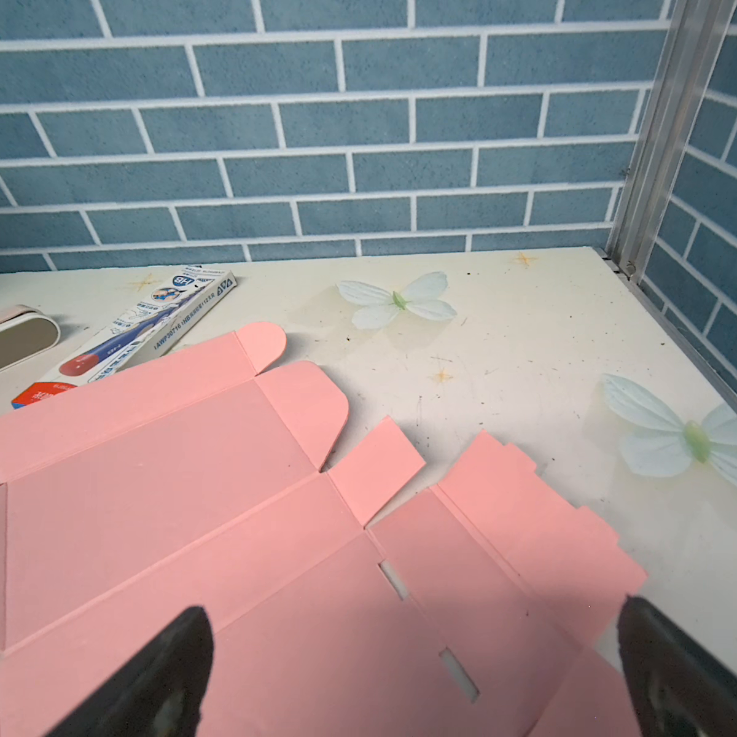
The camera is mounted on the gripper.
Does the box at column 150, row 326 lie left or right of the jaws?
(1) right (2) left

(2)

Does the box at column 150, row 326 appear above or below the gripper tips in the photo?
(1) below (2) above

(2)

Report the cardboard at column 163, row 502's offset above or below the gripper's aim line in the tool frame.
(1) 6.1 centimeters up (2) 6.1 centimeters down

(2)

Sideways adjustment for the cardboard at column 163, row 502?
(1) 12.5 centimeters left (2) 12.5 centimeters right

(1)

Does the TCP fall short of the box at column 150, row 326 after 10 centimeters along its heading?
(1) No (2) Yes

(2)

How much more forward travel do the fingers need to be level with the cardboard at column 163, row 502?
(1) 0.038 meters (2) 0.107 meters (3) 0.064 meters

(2)

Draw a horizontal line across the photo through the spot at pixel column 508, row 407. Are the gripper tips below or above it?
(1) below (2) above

(1)

